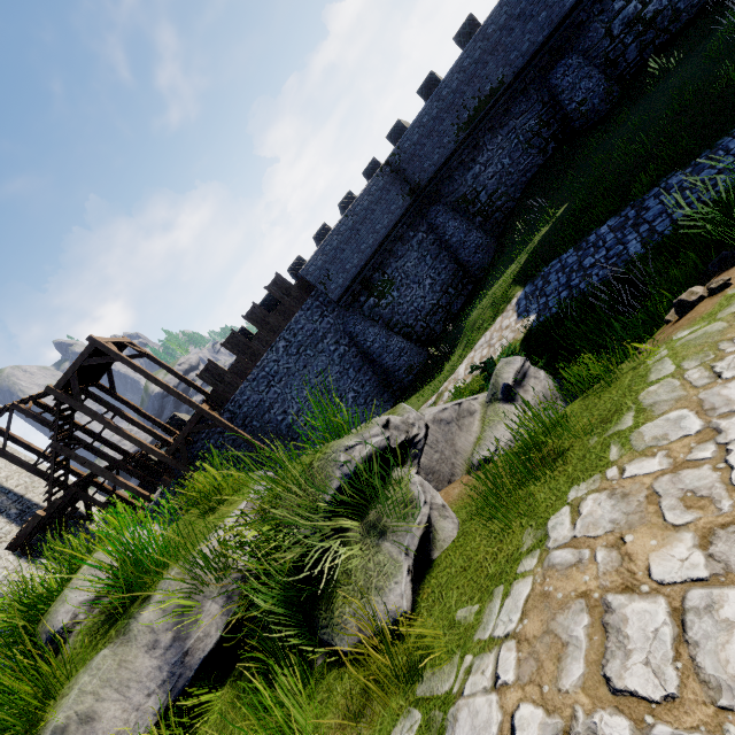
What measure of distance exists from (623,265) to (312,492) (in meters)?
9.12

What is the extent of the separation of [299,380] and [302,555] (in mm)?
18044

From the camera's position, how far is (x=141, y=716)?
2.93m

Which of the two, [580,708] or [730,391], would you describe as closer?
[580,708]

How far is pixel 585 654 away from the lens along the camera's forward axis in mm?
1505

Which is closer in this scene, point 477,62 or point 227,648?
point 227,648

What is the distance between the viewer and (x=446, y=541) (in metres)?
3.29

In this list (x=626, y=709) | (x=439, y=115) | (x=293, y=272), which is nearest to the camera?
(x=626, y=709)

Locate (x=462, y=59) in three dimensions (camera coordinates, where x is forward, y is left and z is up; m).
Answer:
(17.47, -4.50, 14.66)

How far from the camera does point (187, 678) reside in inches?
123

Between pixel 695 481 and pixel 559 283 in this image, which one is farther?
pixel 559 283

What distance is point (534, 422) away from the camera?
321cm

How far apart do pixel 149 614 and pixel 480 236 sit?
73.6 feet

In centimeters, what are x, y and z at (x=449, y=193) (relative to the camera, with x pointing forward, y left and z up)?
(2162, -483, 1024)

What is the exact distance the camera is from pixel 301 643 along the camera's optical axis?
3.05 m

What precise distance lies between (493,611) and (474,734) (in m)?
0.70

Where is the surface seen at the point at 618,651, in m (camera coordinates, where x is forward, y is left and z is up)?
(1.44, -0.98, -1.11)

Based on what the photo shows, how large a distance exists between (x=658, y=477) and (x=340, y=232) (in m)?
20.6

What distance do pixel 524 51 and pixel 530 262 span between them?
1142 centimetres

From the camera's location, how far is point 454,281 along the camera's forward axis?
75.7ft

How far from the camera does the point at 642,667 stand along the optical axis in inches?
53.2

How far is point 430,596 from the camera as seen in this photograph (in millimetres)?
2820

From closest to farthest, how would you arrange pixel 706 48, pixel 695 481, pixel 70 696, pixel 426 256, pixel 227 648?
pixel 695 481 < pixel 70 696 < pixel 227 648 < pixel 706 48 < pixel 426 256
